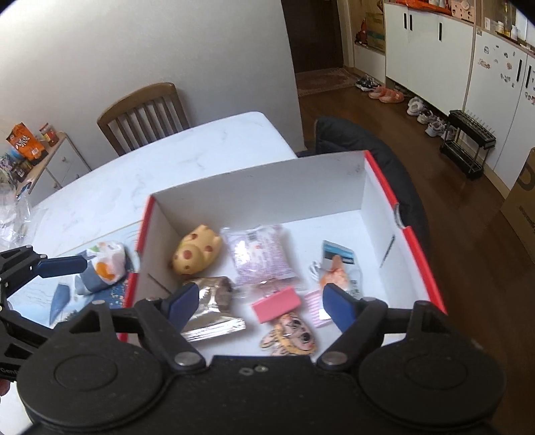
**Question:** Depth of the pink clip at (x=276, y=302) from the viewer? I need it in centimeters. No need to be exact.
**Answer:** Maybe 27 centimeters.

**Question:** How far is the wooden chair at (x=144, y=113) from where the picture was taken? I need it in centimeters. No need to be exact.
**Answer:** It's 110 centimeters away.

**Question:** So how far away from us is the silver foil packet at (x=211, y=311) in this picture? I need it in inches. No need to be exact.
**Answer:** 10 inches or so.

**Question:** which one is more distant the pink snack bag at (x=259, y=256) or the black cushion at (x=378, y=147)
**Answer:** It's the black cushion.

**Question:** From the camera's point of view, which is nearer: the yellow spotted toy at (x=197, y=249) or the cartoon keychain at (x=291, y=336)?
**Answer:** The cartoon keychain.

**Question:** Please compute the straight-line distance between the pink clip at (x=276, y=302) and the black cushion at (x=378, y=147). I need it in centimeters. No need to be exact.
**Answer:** Estimated: 30 centimeters.

